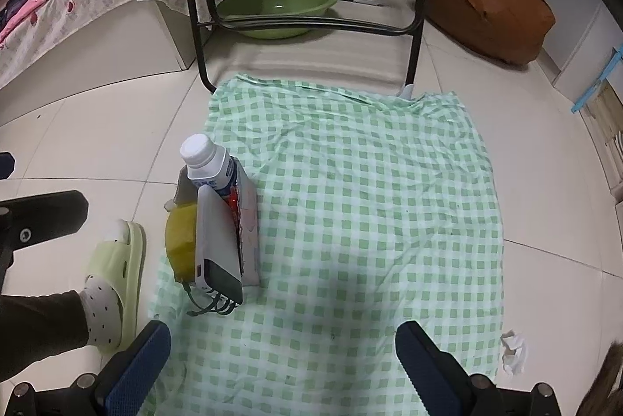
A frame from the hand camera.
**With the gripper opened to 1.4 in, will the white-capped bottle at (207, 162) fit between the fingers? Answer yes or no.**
No.

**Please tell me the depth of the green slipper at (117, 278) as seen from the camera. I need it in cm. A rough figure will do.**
Around 37 cm.

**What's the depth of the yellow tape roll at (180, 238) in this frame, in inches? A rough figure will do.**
That's 12 in.

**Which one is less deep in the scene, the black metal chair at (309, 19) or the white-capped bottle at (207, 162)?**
It's the white-capped bottle.

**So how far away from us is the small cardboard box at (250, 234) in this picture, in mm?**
It's 377 mm away.

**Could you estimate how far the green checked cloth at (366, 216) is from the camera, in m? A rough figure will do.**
It's 0.42 m away.

